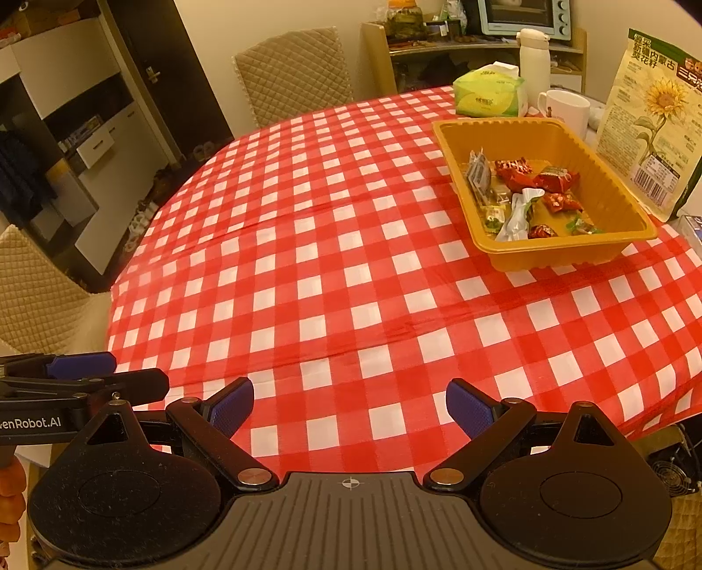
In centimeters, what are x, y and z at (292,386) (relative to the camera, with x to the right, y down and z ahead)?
(-5.3, 7.7, 29.4)

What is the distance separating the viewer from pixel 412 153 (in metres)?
0.494

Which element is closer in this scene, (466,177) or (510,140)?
(466,177)

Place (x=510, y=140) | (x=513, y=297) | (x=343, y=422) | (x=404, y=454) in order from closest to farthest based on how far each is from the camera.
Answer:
(x=404, y=454) → (x=343, y=422) → (x=513, y=297) → (x=510, y=140)

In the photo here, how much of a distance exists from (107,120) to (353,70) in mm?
2309

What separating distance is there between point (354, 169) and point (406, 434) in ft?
1.349

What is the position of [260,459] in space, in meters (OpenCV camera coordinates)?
(-0.080, 0.138, 0.259)

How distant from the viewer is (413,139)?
0.524 metres

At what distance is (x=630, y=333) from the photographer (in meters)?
0.237

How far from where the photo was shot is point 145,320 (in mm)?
403

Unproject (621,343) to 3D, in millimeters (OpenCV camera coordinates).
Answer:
(262, 38, 234)

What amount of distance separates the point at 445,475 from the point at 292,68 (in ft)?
4.622

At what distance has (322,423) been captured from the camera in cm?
26.8

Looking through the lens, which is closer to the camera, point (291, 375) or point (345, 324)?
point (291, 375)

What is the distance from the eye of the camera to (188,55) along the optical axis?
208.1cm

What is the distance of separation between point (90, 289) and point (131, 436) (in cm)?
247.6

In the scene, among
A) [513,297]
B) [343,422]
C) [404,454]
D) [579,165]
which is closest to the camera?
[404,454]

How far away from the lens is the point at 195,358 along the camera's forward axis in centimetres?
34.1

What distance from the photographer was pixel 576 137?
1.105 feet

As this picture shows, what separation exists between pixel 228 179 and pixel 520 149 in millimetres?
535

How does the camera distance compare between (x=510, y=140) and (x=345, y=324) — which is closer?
(x=345, y=324)

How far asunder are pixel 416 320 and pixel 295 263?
0.170 metres

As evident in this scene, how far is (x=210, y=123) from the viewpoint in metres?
2.661
